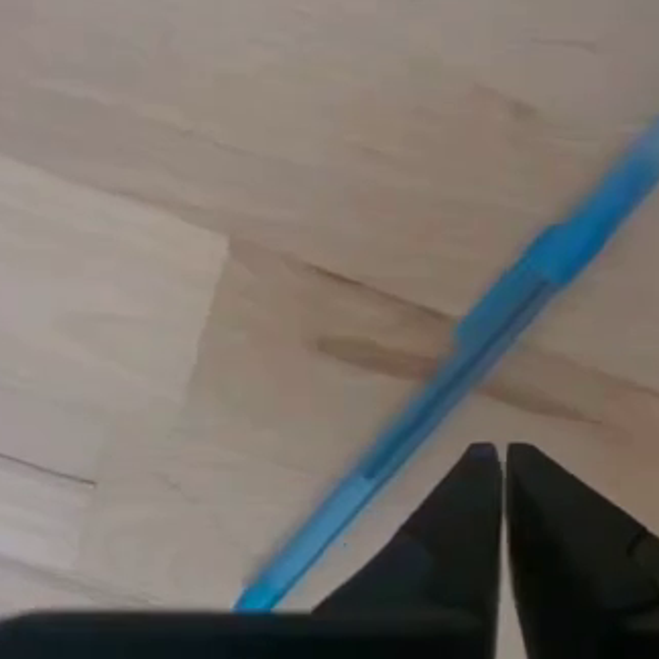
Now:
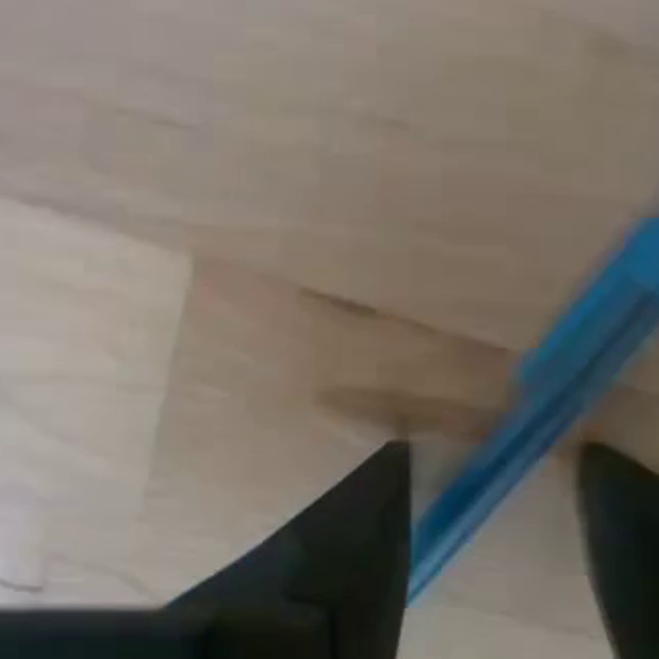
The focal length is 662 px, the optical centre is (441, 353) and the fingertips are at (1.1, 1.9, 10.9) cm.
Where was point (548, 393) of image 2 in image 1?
[474, 348]
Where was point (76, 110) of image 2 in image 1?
[151, 132]
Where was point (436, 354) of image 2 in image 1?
[398, 317]
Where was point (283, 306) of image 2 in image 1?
[293, 276]
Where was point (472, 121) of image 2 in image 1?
[426, 153]
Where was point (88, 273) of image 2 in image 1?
[150, 245]
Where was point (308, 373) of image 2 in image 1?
[307, 326]
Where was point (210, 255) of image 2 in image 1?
[242, 237]
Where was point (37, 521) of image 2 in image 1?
[100, 429]
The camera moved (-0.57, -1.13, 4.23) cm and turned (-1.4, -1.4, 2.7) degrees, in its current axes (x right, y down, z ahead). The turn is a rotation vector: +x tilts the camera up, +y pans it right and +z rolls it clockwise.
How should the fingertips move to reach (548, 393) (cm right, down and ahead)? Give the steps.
In image 1: (474, 348)
Lens distortion: small
Without the rotation = (474, 348) rotated by (1.4, 1.4, -2.7) degrees = (490, 330)
Disparity in y = 330 - 393 = -63 px
Pixels from centre = 330 - 353 = -23 px
Depth = (focal length · move down - pixels from centre · move ahead) / disparity = (662 · (-1.13) - (-23) · 4.23) / (-63) = (-748.06 - (-97.29)) / (-63) = -650.77 / (-63) = 10.3 cm
Right of the camera = (x - centre x) · depth / focal length = (548 - 441) · 10.3 / 662 = 1.7 cm
Down from the camera = (y - centre y) · depth / focal length = (393 - 353) · 10.3 / 662 = 0.6 cm
Offset = (right, down, depth) - fingertips = (1.7, 0.6, 10.3) - (1.1, 1.9, 10.9) = (0.6, -1.3, -0.6) cm
Between the fingers? maybe
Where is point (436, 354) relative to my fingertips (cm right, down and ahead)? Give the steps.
In image 1: (398, 317)
Lens distortion: small
Without the rotation = (398, 317) rotated by (1.4, 1.4, -2.7) degrees = (412, 303)
Disparity in y = 303 - 354 = -51 px
Pixels from centre = 303 - 353 = -50 px
Depth = (focal length · move down - pixels from centre · move ahead) / disparity = (662 · (-1.13) - (-50) · 4.23) / (-51) = (-748.06 - (-211.5)) / (-51) = -536.56 / (-51) = 10.5 cm
Right of the camera = (x - centre x) · depth / focal length = (436 - 441) · 10.5 / 662 = -0.1 cm
Down from the camera = (y - centre y) · depth / focal length = (354 - 353) · 10.5 / 662 = 0.0 cm
Offset = (right, down, depth) - fingertips = (-0.1, 0.0, 10.5) - (1.1, 1.9, 10.9) = (-1.2, -1.9, -0.4) cm
Between the fingers? no
